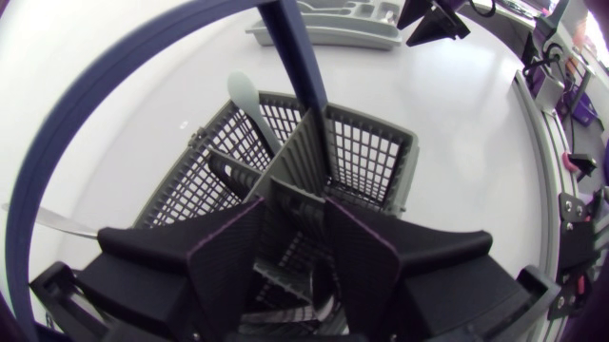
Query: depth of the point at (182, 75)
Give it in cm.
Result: 51.9cm
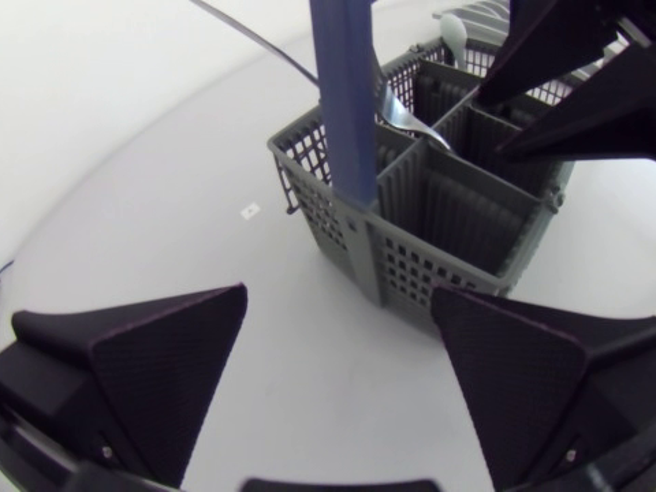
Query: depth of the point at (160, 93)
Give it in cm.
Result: 48.1cm
